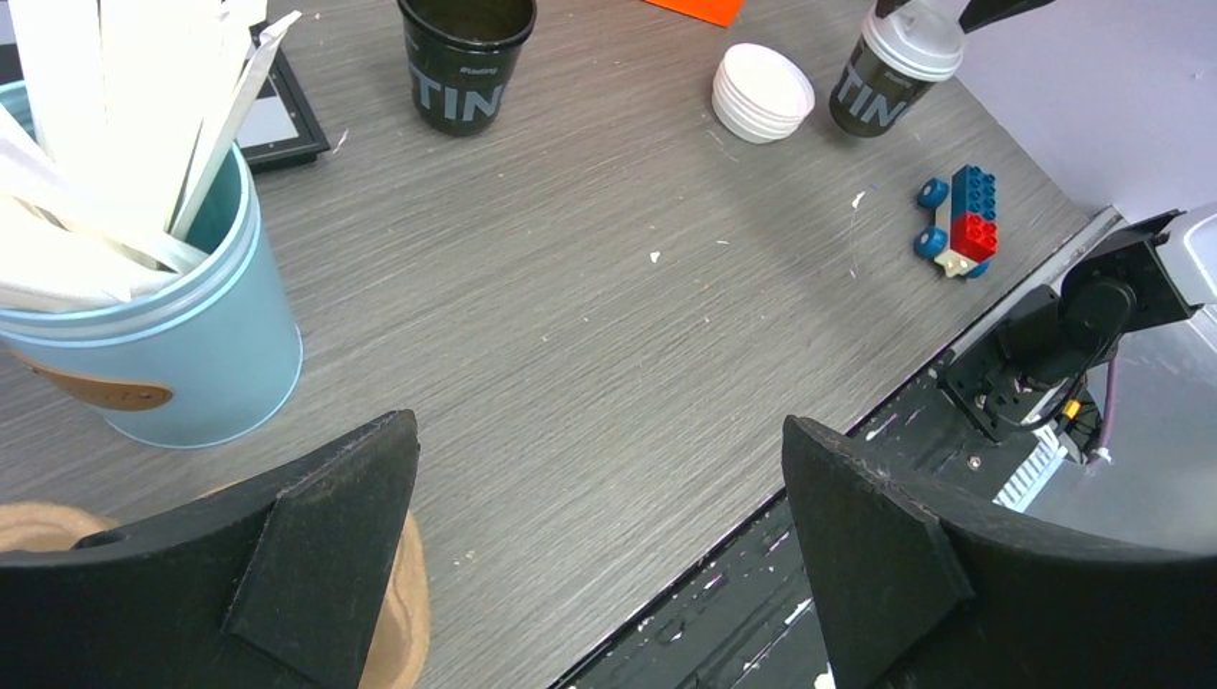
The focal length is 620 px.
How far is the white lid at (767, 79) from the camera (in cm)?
55.9
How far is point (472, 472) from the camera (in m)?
0.373
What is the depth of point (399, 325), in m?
0.397
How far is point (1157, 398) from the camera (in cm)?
59.2
